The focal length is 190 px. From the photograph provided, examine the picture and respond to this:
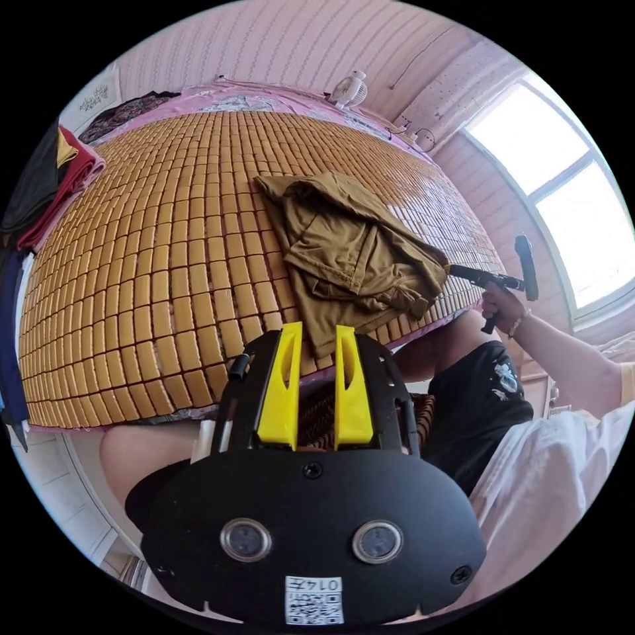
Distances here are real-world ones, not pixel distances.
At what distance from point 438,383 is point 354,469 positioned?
409 millimetres

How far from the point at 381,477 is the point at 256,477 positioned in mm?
37

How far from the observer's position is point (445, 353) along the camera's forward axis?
0.423 metres

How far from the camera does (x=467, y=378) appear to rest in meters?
0.293

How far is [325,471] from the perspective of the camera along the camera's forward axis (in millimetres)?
45

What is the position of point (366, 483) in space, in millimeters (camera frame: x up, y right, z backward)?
(-47, 13, -41)

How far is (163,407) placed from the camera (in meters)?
0.151

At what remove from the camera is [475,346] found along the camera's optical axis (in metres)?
0.357

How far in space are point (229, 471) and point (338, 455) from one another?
0.035m

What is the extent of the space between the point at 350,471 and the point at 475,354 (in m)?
0.440

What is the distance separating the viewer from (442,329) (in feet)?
1.500

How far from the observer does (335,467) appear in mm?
46

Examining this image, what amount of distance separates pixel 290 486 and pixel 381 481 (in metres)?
0.027

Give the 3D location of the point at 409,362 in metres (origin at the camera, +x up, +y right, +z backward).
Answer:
(-0.127, 0.283, -0.550)

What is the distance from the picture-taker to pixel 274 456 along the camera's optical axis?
4.8 cm

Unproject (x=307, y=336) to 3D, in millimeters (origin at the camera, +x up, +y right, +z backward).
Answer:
(-17, -18, -231)

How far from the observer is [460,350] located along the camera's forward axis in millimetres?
387
